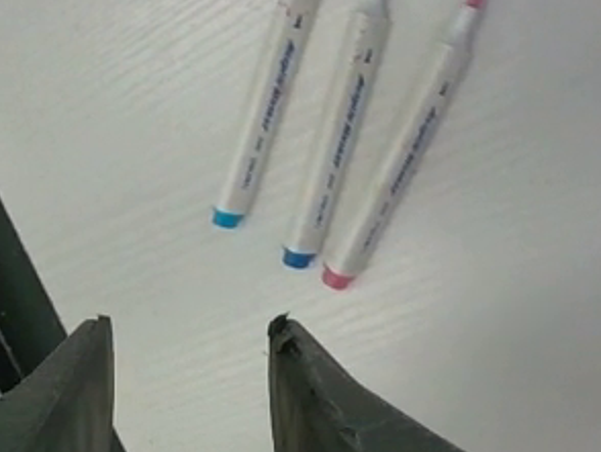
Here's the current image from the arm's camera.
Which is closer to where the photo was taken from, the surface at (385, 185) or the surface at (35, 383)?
surface at (35, 383)
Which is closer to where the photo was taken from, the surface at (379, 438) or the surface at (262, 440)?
surface at (379, 438)
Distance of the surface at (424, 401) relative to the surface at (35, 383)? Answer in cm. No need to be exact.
21
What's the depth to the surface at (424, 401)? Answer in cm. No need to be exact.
30
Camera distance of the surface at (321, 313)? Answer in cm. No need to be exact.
30
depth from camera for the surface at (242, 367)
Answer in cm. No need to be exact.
31
